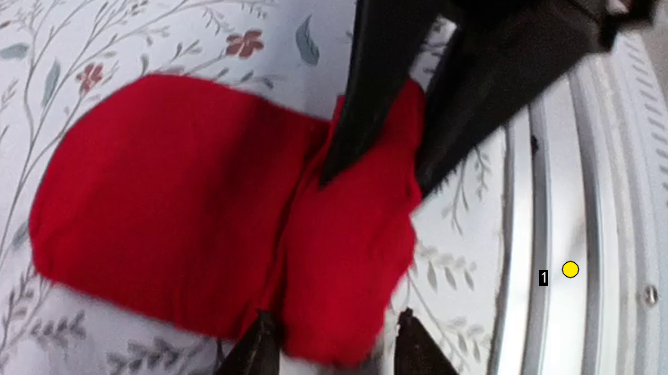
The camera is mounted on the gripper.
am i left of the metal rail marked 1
Yes
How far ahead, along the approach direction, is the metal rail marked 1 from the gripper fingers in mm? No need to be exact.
28
